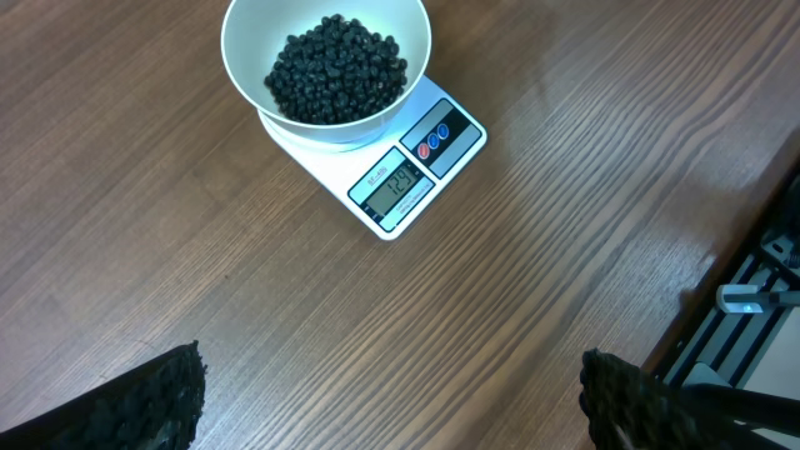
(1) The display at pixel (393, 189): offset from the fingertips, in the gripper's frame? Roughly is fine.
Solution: 0.01 m left; 0.07 m down; 0.29 m forward.
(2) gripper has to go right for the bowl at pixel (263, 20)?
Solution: No.
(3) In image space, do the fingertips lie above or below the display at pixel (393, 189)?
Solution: Below.
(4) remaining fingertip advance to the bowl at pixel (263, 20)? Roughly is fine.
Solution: Around 0.32 m.
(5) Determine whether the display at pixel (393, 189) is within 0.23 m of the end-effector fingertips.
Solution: No.
